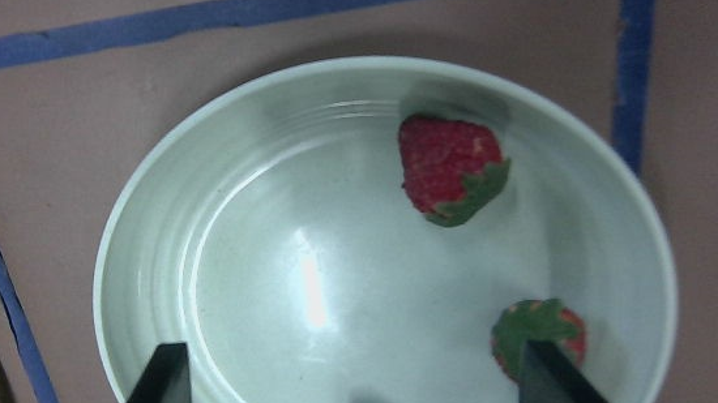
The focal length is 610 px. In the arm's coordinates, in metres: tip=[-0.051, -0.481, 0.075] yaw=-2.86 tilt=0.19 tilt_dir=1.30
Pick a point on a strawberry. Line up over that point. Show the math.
Strawberry: pixel (454, 164)
Spot straight below the gripper: (364, 263)
Gap right in the image ≈ 0.026 m
Gap up in the image ≈ 0.044 m
Image right, in the arm's axes = (cos(yaw), sin(yaw)) = (cos(-2.86), sin(-2.86)) = (-0.961, -0.278)
Image up, in the arm's axes = (-sin(yaw), cos(yaw)) = (0.278, -0.961)
Move = gap right · image right + gap up · image up = 0.026 · (-0.961, -0.278) + 0.044 · (0.278, -0.961) = (-0.013, -0.050) m
New position = tip + move = (-0.051, -0.481) + (-0.013, -0.050) = (-0.064, -0.531) m
Distance to move = √((-0.013)² + (-0.050)²) = 0.052 m
Already lined up (within 0.02 m)? 0.052 ≥ 0.02, so no
